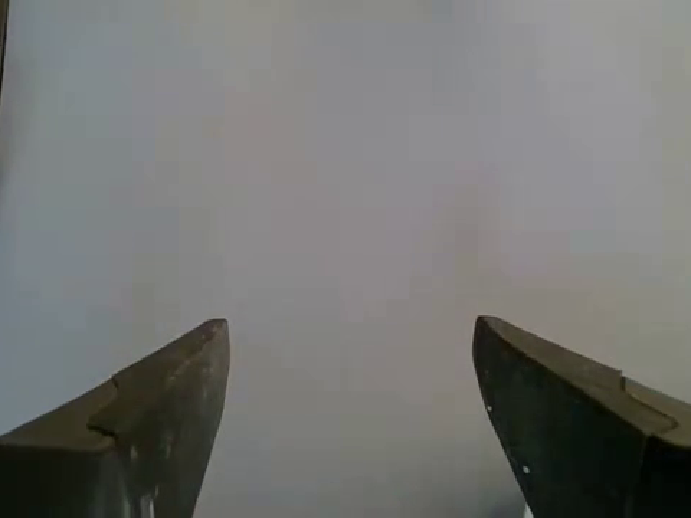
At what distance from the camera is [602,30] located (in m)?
0.41

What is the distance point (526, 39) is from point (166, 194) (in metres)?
0.32

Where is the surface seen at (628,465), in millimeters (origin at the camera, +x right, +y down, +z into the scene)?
(41, 30, 71)

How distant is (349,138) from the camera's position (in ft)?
1.14

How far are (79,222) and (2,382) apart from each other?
0.11 metres

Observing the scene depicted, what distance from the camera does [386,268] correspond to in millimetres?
302

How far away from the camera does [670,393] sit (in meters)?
0.07

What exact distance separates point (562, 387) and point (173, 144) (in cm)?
32.4

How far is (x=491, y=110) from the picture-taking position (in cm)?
36.6

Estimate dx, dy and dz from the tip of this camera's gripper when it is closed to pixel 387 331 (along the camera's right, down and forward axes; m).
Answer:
(0.021, 0.025, 0.174)

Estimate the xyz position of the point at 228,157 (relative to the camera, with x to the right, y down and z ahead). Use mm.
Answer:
(-86, -74, 338)

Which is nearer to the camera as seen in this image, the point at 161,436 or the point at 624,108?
the point at 161,436

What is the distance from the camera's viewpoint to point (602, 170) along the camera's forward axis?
13.55 inches

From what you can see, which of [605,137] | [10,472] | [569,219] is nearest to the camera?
[10,472]

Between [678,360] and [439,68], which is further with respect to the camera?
[439,68]

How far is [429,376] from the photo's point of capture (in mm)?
272

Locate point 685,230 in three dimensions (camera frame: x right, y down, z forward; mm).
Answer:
(226, -19, 324)

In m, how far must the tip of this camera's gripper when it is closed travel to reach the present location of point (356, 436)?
0.17

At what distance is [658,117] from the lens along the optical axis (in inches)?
14.55

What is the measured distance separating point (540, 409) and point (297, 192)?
257 mm

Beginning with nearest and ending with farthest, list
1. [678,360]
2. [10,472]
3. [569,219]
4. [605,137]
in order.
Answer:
[10,472] → [678,360] → [569,219] → [605,137]

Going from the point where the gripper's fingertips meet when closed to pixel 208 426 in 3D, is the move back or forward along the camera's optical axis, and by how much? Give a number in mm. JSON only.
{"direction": "back", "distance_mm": 21}

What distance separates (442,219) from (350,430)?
150mm

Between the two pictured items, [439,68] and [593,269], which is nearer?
[593,269]

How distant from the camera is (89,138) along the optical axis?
0.34 meters

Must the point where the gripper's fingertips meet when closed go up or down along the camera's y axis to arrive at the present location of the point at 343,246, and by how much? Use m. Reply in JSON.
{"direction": "up", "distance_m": 0.027}

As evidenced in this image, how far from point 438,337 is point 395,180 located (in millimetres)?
115
